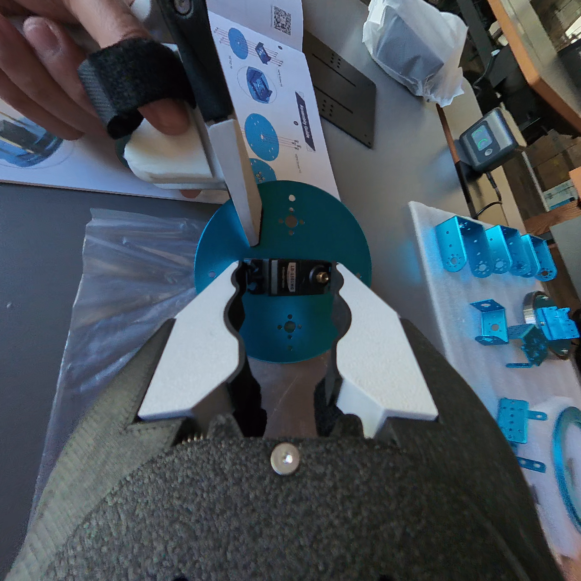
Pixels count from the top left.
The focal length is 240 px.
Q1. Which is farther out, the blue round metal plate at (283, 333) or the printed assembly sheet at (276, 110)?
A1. The printed assembly sheet

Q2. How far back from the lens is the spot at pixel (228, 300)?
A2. 10.2 centimetres

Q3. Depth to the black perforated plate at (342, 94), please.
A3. 29.9 centimetres

